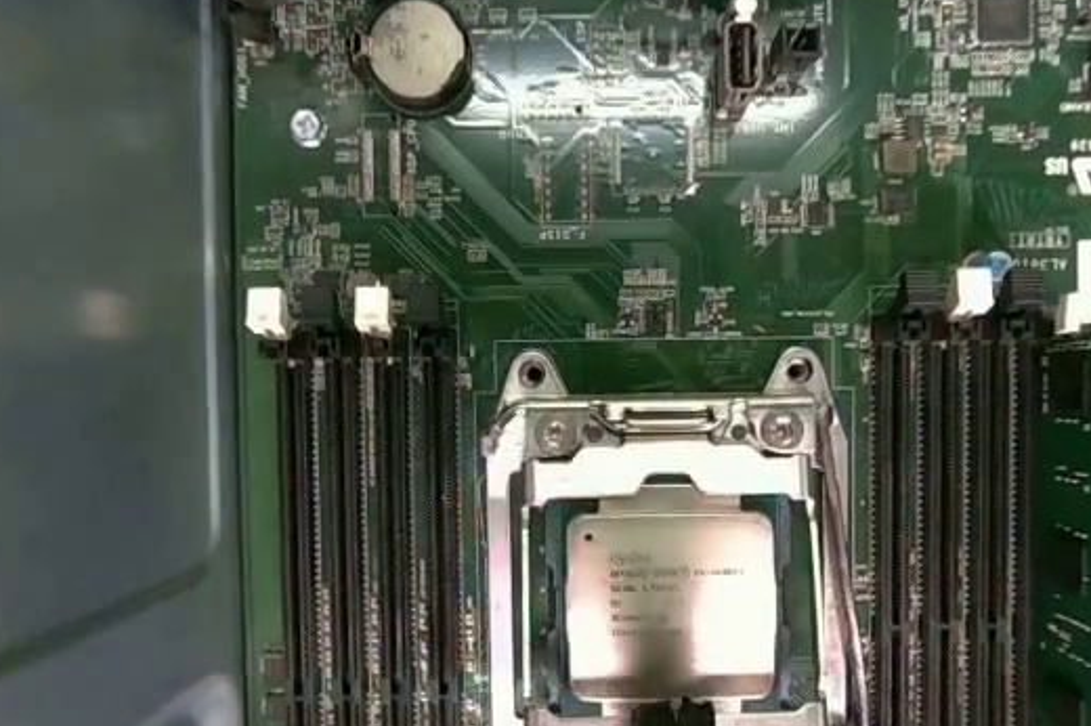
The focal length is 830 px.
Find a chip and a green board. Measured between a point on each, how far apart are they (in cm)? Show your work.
Chip: at (670, 611), depth ~ 16.7 cm
Green board: at (611, 221), depth ~ 17.3 cm
Gap across the image ~ 8.1 cm
Depth gap = 17.3 - 16.7 = 0.6 cm
Total distance = sqrt(gap across the image**2 + depth gap**2) = sqrt(8.1**2 + 0.6**2) = 8.1 cm
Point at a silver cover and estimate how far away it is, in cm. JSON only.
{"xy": [508, 599], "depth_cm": 17.4}
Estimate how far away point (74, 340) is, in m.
0.124
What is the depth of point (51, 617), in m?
0.117
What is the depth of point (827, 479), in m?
0.171
